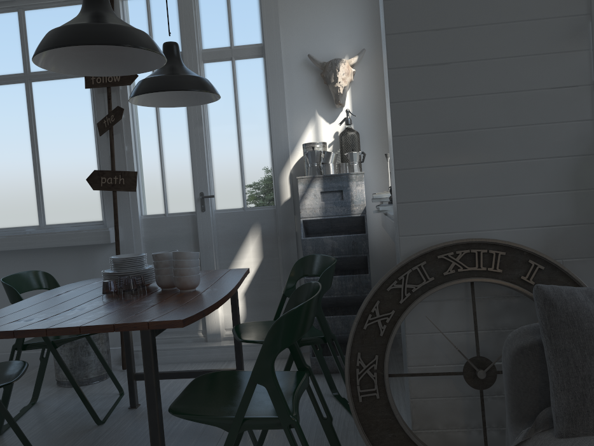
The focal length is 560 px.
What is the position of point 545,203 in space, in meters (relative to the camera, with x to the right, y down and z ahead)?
(1.08, -0.09, 2.44)

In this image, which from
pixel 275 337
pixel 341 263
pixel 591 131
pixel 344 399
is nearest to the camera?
pixel 275 337

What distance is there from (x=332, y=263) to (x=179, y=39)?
110 inches

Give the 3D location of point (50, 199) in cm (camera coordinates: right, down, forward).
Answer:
(-226, -22, 522)

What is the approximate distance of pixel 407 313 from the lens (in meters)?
2.42

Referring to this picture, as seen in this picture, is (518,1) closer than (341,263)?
Yes

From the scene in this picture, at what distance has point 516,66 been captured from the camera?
242 cm

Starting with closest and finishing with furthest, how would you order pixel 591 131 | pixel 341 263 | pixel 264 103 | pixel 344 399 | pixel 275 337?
1. pixel 275 337
2. pixel 591 131
3. pixel 344 399
4. pixel 341 263
5. pixel 264 103

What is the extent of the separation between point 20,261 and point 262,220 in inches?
89.7

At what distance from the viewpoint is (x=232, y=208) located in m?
5.04

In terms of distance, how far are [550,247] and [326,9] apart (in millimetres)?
3155

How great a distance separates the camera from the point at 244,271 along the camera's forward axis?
3.61 metres

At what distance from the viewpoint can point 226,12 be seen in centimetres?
495

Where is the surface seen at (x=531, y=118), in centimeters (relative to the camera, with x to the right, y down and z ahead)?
(101, -45, 243)

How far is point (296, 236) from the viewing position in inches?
194

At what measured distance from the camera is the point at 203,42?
4.99 metres

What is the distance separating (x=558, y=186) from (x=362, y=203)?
1.90 metres

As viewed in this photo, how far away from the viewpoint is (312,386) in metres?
4.06

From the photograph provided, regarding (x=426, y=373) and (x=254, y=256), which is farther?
(x=254, y=256)

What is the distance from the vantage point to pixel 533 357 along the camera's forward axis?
199 cm

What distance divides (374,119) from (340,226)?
41.7 inches

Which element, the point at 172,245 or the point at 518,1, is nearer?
the point at 518,1

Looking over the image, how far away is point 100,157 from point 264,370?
364cm
